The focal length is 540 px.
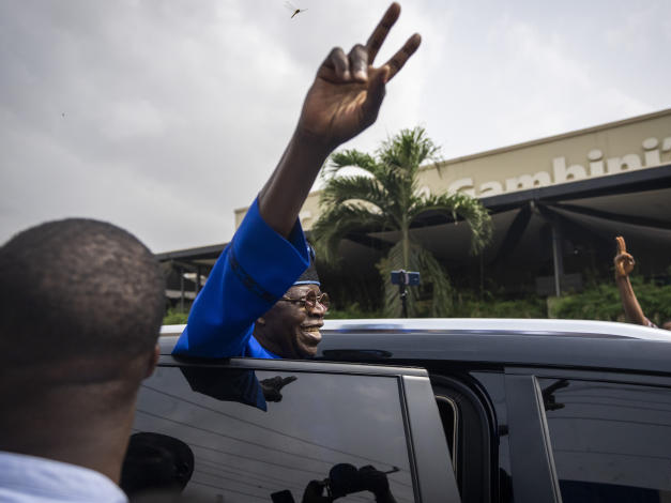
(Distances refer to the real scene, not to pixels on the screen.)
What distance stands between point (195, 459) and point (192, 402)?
156 millimetres

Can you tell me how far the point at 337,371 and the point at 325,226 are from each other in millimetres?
9178

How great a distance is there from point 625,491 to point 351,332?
1.00m

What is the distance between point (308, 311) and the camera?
2222mm

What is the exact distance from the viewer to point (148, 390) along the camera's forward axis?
1.46 meters

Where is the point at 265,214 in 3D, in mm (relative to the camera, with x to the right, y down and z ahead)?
(-173, -92, 1356)

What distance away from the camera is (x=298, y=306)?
223 cm

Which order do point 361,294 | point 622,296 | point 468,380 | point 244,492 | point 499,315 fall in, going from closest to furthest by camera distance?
point 244,492 < point 468,380 < point 622,296 < point 499,315 < point 361,294

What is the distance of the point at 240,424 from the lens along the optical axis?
1.34m

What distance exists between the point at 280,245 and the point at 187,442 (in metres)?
0.53

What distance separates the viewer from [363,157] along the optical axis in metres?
10.0

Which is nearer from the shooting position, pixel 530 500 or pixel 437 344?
pixel 530 500

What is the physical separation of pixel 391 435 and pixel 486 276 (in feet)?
45.1

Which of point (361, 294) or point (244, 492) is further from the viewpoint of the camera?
point (361, 294)

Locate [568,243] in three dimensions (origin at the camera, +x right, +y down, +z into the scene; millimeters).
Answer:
(4856, -167, 11231)

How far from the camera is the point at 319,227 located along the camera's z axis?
34.5 ft

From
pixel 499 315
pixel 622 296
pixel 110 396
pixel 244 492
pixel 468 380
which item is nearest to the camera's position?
pixel 110 396

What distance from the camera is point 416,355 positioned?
1.62 meters

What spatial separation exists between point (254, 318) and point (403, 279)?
6.76 ft

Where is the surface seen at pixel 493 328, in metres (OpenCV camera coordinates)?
(0.51, 0.25, 1.74)

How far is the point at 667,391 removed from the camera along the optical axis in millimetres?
1289

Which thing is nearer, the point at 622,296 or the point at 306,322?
the point at 306,322

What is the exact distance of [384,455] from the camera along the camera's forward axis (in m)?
1.25
